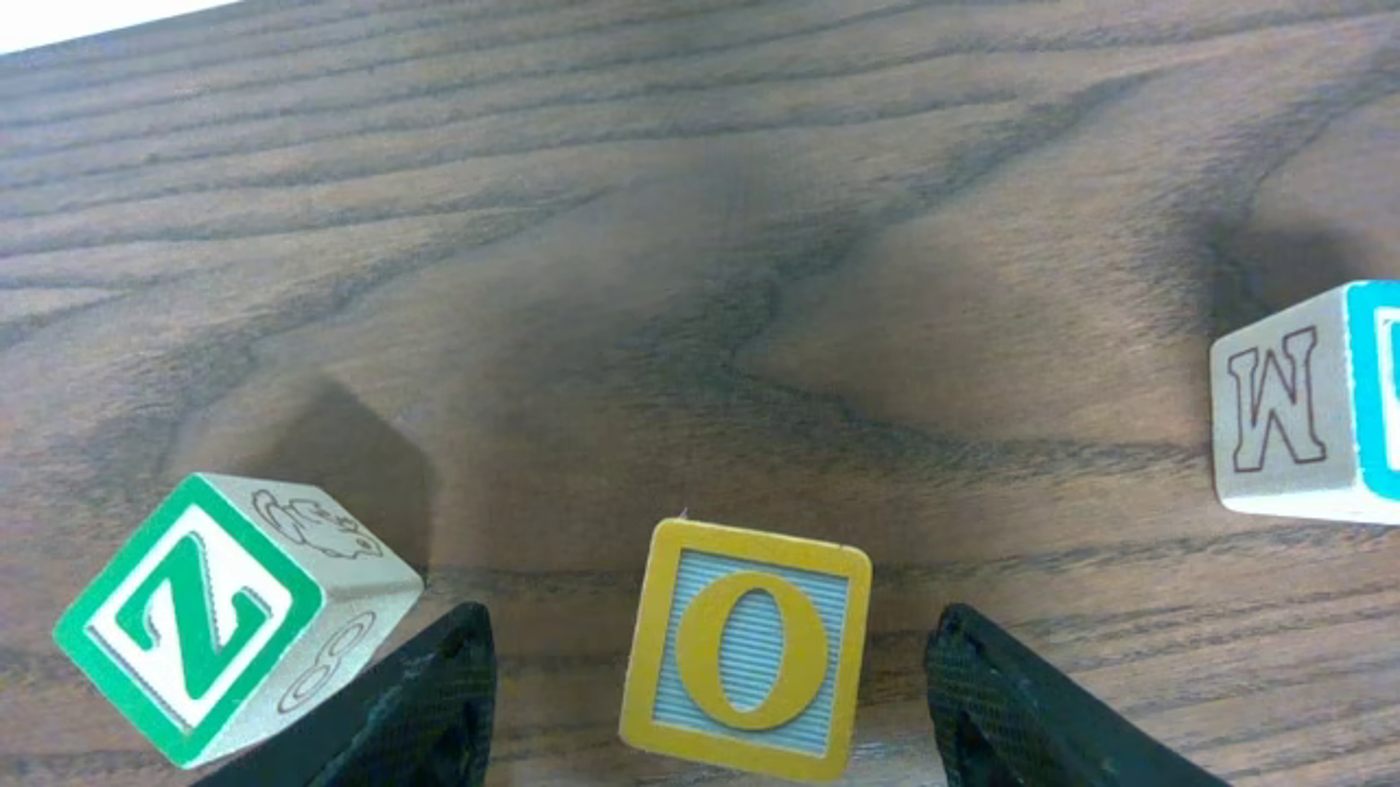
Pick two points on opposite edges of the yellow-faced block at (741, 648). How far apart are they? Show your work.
Actual span ≈ 2.9 cm
Edges: (636, 631), (858, 668)
Span in pixels = √((858 - 636)² + (668 - 631)²) = 225 px
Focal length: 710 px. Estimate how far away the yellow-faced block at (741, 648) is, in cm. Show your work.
Distance = focal length · actual span / span in pixels = 710 · 2.9 / 225 = 9.2 cm
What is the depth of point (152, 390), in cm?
14.0
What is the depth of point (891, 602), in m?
0.122
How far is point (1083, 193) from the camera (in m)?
0.134
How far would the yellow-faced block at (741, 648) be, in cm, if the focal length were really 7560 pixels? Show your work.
Distance = focal length · actual span / span in pixels = 7560 · 2.9 / 225 = 97.4 cm
